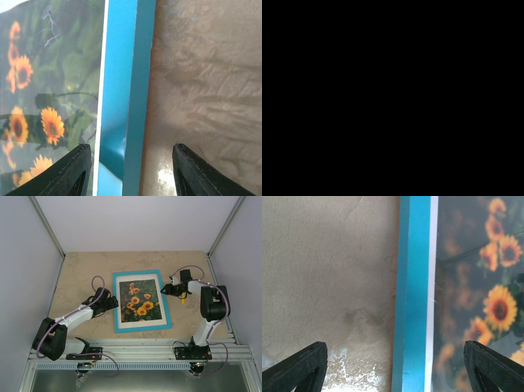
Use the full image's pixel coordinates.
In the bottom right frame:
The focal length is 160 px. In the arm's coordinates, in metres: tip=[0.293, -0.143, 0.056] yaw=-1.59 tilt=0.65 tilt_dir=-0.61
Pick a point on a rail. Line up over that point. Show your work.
Rail: pixel (413, 294)
Where the gripper would land: (375, 337)
Gap right in the image ≈ 0.024 m
Gap up in the image ≈ 0.036 m
Image right, in the arm's axes = (cos(yaw), sin(yaw)) = (cos(-1.59), sin(-1.59)) = (-0.019, -1.000)
Image up, in the arm's axes = (-sin(yaw), cos(yaw)) = (1.000, -0.019)
Move = gap right × image right + gap up × image up = 0.024 × (-0.019, -1.000) + 0.036 × (1.000, -0.019) = (0.036, -0.025) m
New position = tip + move = (0.293, -0.143) + (0.036, -0.025) = (0.329, -0.168) m
Length of the move = √(0.036² + (-0.025)²) = 0.044 m
Lined up already (within 0.02 m)? 0.044 ≥ 0.02, so no
